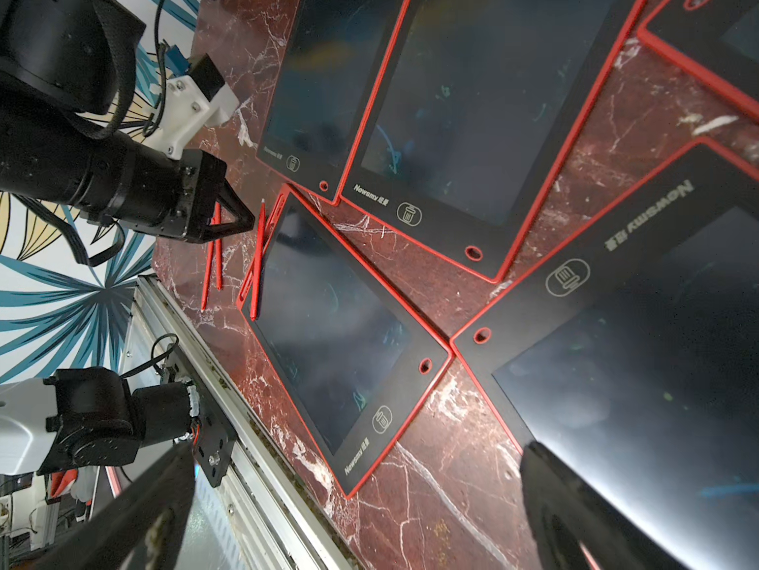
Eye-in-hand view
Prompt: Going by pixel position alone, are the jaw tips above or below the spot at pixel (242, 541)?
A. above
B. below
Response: A.

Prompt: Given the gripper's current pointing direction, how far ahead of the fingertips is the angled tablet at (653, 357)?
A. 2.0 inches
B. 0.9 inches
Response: A.

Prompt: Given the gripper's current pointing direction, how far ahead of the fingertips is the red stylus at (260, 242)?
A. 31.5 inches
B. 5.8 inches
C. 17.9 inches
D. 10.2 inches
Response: D.

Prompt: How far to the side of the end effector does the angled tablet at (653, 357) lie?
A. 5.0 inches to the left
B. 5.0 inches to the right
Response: B.

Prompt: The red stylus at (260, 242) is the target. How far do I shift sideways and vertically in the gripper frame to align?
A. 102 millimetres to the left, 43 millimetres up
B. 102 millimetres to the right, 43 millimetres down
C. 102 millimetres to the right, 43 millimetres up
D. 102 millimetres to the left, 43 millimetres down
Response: D.

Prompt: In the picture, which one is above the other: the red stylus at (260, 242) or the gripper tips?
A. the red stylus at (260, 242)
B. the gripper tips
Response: A.

